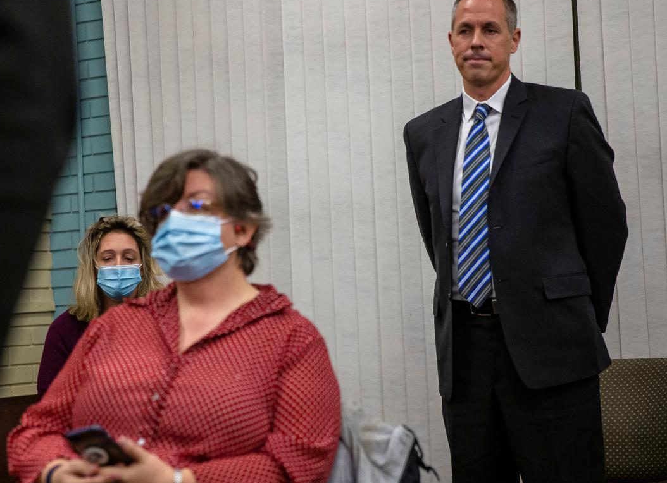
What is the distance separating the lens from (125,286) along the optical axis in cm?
360

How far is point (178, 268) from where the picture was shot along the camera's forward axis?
81.1 inches

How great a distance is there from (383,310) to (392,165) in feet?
2.26

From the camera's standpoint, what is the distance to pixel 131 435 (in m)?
1.96

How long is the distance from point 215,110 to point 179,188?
2.69m

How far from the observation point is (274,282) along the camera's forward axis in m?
4.57

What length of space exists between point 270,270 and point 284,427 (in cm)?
267

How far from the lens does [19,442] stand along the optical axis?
6.61ft

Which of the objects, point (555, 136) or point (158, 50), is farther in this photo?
point (158, 50)

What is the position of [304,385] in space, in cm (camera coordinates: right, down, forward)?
(-6, 31, 195)

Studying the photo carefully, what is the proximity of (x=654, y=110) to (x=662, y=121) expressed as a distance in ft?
0.20

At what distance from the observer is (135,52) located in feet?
15.9

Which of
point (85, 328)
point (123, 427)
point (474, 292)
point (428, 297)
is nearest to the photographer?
point (123, 427)

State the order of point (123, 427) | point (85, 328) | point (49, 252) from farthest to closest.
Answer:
point (49, 252)
point (85, 328)
point (123, 427)

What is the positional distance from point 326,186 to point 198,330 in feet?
8.02

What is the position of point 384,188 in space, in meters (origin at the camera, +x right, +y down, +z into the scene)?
(0.24, -0.25, 4.35)

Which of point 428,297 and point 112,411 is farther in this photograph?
point 428,297

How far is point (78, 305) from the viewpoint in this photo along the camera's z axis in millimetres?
3605

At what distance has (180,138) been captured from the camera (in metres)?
4.80

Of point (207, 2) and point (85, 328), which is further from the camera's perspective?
point (207, 2)

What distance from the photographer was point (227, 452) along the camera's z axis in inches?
76.3

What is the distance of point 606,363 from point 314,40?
237cm

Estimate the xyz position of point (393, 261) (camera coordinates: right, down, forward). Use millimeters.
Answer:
(282, 94, 4315)
